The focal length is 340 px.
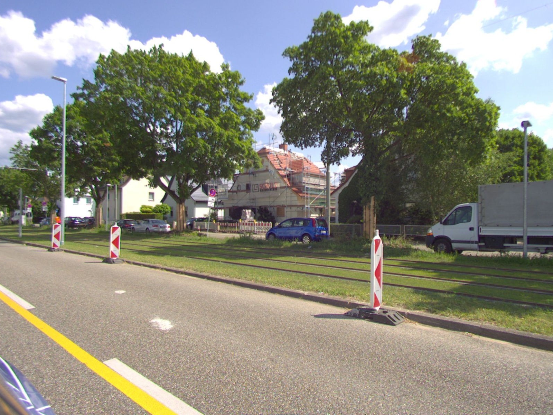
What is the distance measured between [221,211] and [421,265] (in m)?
45.2

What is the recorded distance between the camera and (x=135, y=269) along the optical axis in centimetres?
1019

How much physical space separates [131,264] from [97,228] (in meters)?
31.6

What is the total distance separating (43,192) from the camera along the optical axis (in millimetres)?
53452

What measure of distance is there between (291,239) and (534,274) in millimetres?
11952

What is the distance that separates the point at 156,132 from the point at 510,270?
26021mm

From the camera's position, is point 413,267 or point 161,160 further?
point 161,160

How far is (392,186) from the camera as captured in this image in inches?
1024

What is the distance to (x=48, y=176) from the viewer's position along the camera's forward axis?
163 ft

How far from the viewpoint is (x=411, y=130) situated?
14.0 meters

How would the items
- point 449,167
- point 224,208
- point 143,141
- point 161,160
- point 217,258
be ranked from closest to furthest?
point 217,258, point 449,167, point 143,141, point 161,160, point 224,208

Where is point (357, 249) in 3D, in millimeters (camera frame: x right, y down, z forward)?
(3500, 1737, 14687)

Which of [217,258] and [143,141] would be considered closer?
[217,258]

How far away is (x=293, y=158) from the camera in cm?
4533

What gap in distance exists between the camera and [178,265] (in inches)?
409

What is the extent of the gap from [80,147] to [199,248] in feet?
86.6

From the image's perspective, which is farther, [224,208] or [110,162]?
[224,208]

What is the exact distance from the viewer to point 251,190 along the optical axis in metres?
40.7

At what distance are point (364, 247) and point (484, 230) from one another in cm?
455

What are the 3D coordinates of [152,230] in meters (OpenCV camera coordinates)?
(-10.81, 1.95, 30.52)

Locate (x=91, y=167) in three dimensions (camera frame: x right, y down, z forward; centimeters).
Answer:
(-1908, -405, 3630)

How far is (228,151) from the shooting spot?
94.2 ft

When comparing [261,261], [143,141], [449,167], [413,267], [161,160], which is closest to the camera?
[413,267]
